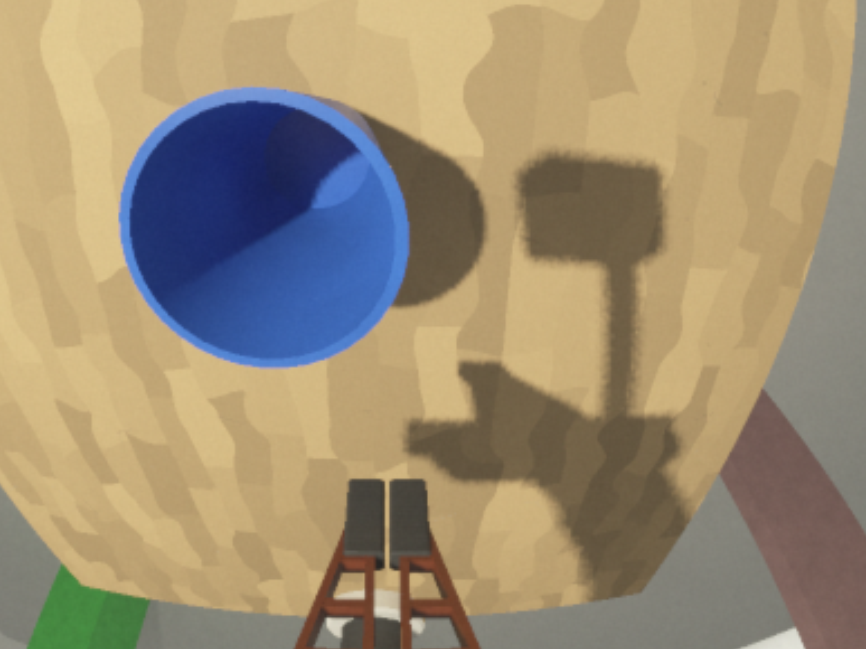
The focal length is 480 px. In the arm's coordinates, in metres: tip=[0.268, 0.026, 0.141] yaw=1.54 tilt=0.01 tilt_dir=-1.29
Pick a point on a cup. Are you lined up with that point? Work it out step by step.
Cup: pixel (265, 227)
Where the gripper would land: (391, 281)
Offset right in the picture ≈ -0.047 m
Offset up in the picture ≈ 0.038 m
Picture right, in the arm's axes = (cos(yaw), sin(yaw)) = (cos(1.54), sin(1.54)) = (0.031, 1.000)
Picture up, in the arm's axes = (-sin(yaw), cos(yaw)) = (-1.000, 0.031)
Move = offset right · picture right + offset up · picture up = -0.047 · (0.031, 1.000) + 0.038 · (-1.000, 0.031) = (-0.039, -0.046) m
Goal = tip + move = (0.268, 0.026) + (-0.039, -0.046) = (0.229, -0.020) m
Distance to move = √((-0.039)² + (-0.046)²) = 0.060 m
Lined up (within 0.02 m)? 0.060 ≥ 0.02, so no
